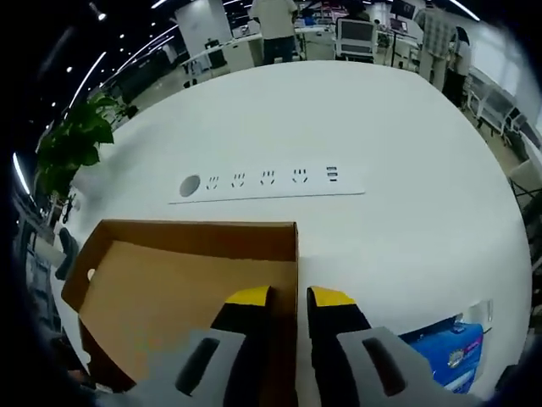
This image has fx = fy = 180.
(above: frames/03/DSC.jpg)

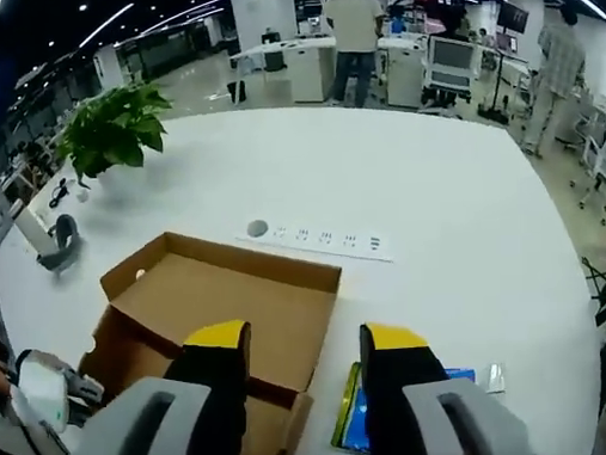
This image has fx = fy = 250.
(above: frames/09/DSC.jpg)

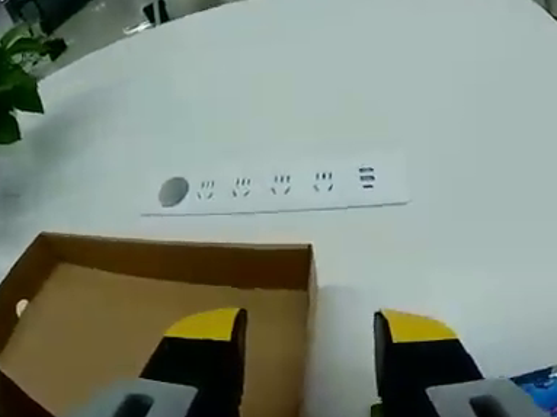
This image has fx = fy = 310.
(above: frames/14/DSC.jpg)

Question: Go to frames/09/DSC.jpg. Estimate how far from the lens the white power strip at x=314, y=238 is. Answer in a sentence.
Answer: The scene depth at the white power strip at x=314, y=238 is 43 cm.

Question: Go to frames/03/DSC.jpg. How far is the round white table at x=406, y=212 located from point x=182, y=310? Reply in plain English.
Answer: Straight-line distance, the round white table at x=406, y=212 to point x=182, y=310: 26 cm.

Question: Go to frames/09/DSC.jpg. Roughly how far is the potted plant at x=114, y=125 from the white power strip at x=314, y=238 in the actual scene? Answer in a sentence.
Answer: The actual distance between the potted plant at x=114, y=125 and the white power strip at x=314, y=238 is close to 53 cm.

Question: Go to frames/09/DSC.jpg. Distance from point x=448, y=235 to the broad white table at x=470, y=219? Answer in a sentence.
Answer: Point x=448, y=235 lies at a distance from the broad white table at x=470, y=219 of about 8 cm.

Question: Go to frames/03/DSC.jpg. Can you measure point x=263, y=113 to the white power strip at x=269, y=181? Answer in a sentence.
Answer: The 3D distance between point x=263, y=113 and the white power strip at x=269, y=181 comes to 18 cm.

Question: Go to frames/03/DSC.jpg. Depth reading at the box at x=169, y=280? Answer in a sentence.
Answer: The distance between the lens and the box at x=169, y=280 is 14 cm.

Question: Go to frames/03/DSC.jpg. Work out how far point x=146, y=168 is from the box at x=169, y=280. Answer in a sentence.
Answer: In the real scene, point x=146, y=168 and the box at x=169, y=280 are separated by 31 cm, point to point.

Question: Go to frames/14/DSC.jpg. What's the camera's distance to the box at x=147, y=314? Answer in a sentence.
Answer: Along the camera's viewing axis, the box at x=147, y=314 is 23 cm out.

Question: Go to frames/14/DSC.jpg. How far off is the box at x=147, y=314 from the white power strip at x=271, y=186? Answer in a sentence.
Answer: In the real scene, the white power strip at x=271, y=186 and the box at x=147, y=314 are separated by 17 cm, point to point.

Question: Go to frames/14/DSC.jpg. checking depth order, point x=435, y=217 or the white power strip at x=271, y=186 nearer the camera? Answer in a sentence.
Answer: For point x=435, y=217 versus the white power strip at x=271, y=186, closer to the camera is point x=435, y=217.

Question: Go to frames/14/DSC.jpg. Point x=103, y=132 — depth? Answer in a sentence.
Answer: The distance from the camera to point x=103, y=132 comes out to 46 cm.

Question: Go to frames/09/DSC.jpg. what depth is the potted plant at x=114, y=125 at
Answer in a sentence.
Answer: Relative to the camera, the potted plant at x=114, y=125 sits at a depth of 43 cm.

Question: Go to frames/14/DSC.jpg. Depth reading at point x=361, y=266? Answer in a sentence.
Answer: From the lens, point x=361, y=266 is about 24 cm away.

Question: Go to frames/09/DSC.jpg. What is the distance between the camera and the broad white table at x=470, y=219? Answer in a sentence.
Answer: The estimated depth of the broad white table at x=470, y=219 from the camera is 41 cm.

